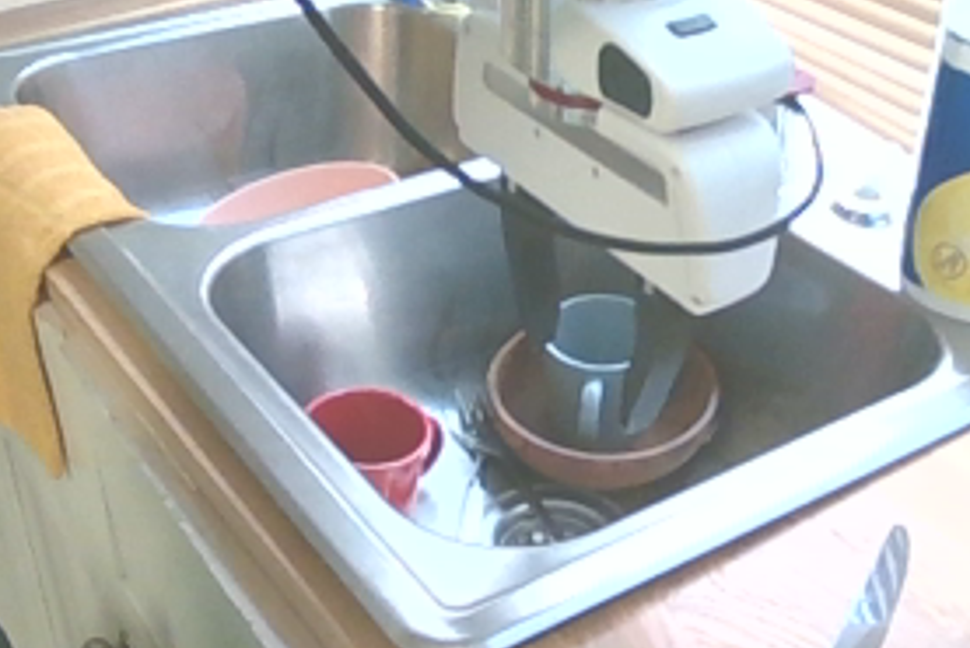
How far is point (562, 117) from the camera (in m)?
0.61
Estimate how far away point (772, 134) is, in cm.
54.1
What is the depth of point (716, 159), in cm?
52.9
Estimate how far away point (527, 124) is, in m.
0.63
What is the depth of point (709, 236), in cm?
53.9
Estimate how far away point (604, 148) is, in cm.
59.1
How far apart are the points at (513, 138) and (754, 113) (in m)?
0.14
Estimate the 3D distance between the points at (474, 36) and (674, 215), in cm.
15.4
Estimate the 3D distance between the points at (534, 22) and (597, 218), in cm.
9.4
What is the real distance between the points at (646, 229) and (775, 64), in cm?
8.6
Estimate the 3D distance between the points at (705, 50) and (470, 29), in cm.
15.7
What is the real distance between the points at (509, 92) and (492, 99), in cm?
1.5
